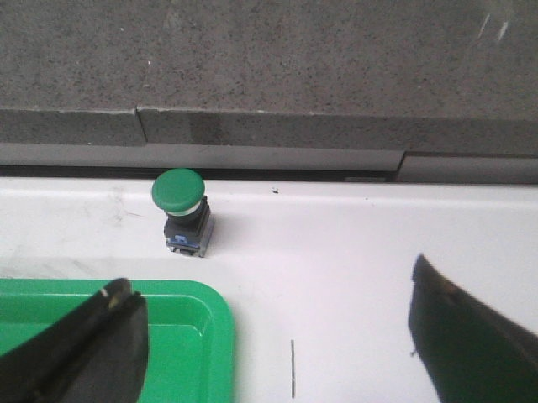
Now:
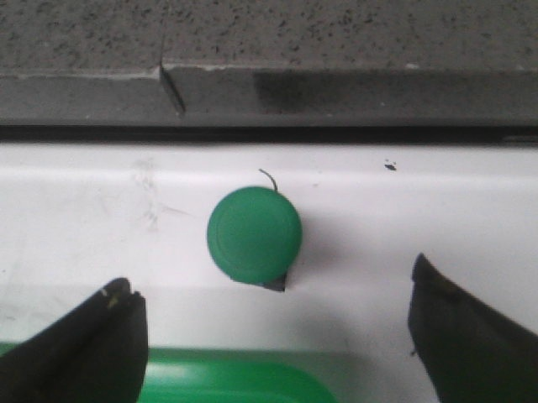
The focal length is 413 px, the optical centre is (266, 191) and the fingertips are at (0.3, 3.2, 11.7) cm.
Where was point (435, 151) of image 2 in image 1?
[303, 184]
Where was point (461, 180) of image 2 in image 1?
[318, 199]
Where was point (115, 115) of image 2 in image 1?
[106, 141]
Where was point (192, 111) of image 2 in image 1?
[150, 140]
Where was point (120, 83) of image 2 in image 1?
[113, 116]
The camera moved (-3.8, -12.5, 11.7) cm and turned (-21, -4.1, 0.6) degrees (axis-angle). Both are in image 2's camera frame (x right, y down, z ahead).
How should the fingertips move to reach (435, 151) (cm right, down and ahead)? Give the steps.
In image 1: (303, 184)
Lens distortion: small
Without the rotation = (303, 184) rotated by (21, 4.1, -0.6) degrees = (337, 23)
Parallax in y = 23 - 151 = -128 px
Pixels from centre = 23 - 191 = -168 px
Depth = (focal length * move down - pixels from centre * move ahead) / parallax = (413 * (-12.5) - (-168) * 11.7) / (-128) = (-5162.5 - (-1965.6)) / (-128) = -3196.9 / (-128) = 25.0 cm
Right of the camera = (x - centre x) * depth / focal length = (435 - 266) * 25.0 / 413 = 10.2 cm
Down from the camera = (y - centre y) * depth / focal length = (151 - 191) * 25.0 / 413 = -2.4 cm
Offset = (right, down, depth) - fingertips = (10.2, -2.4, 25.0) - (0.3, 3.2, 11.7) = (9.9, -5.6, 13.3) cm
Between the fingers? no
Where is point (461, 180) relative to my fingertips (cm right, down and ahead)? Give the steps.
In image 1: (318, 199)
Lens distortion: small
Without the rotation = (318, 199) rotated by (21, 4.1, -0.6) degrees = (352, 40)
Parallax in y = 40 - 180 = -140 px
Pixels from centre = 40 - 191 = -151 px
Depth = (focal length * move down - pixels from centre * move ahead) / parallax = (413 * (-12.5) - (-151) * 11.7) / (-140) = (-5162.5 - (-1766.7)) / (-140) = -3395.8 / (-140) = 24.3 cm
Right of the camera = (x - centre x) * depth / focal length = (461 - 266) * 24.3 / 413 = 11.5 cm
Down from the camera = (y - centre y) * depth / focal length = (180 - 191) * 24.3 / 413 = -0.6 cm
Offset = (right, down, depth) - fingertips = (11.5, -0.6, 24.3) - (0.3, 3.2, 11.7) = (11.2, -3.8, 12.6) cm
Between the fingers? no
